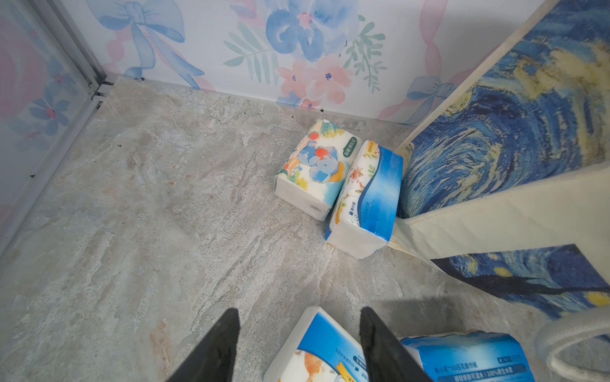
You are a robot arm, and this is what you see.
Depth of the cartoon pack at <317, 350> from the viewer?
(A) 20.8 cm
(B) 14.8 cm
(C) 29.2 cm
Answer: A
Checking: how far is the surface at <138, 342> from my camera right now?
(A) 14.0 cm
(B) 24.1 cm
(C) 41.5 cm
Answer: B
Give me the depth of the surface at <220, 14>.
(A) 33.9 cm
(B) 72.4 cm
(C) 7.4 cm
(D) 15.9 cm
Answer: A
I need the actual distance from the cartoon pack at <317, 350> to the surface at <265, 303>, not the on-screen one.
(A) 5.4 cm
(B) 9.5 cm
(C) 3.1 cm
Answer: B
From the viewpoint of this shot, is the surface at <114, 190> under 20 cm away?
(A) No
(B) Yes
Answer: A
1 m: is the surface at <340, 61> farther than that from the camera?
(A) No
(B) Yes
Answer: A
